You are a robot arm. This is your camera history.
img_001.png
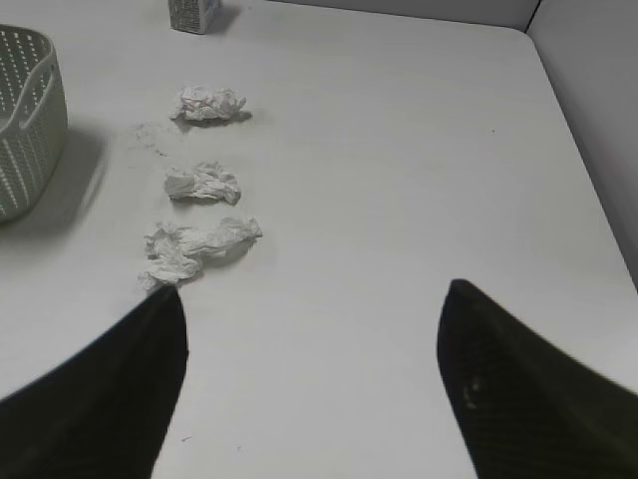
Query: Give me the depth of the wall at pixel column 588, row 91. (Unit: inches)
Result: Roughly 20.9 inches.
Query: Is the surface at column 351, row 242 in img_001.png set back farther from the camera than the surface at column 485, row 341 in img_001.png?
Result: yep
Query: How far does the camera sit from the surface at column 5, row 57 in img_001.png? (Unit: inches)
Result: Approximately 16.3 inches.
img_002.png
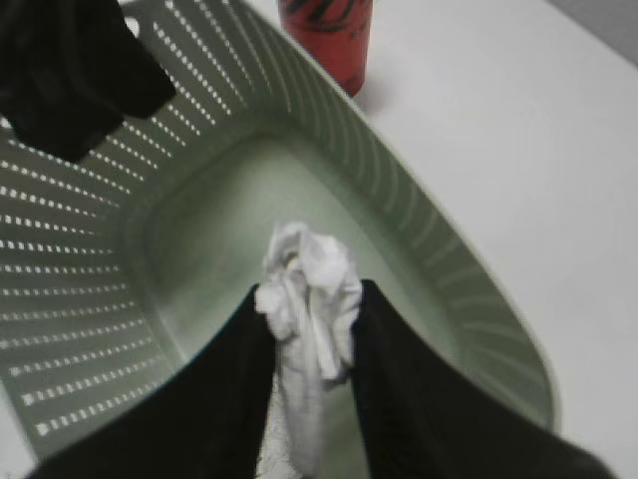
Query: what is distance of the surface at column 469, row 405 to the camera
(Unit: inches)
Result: The surface at column 469, row 405 sits about 2.8 inches away.
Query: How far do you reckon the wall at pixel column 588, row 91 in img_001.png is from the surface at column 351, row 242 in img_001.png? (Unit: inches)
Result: 13.2 inches or so.
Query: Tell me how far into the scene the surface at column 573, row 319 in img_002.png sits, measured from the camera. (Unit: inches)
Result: About 11.2 inches.
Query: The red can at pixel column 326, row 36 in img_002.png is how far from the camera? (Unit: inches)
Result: 11.3 inches.
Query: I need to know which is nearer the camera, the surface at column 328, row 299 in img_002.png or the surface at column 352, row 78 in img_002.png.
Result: The surface at column 328, row 299 in img_002.png is nearer the lens.
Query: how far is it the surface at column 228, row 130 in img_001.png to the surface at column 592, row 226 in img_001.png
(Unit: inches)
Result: 13.4 inches or so.
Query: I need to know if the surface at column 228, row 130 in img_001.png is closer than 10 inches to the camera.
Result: nope
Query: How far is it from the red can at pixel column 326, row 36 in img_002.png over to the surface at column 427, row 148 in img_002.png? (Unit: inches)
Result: Around 3.9 inches, point to point.
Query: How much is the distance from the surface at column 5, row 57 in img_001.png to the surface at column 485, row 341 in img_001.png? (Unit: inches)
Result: approx 18.4 inches
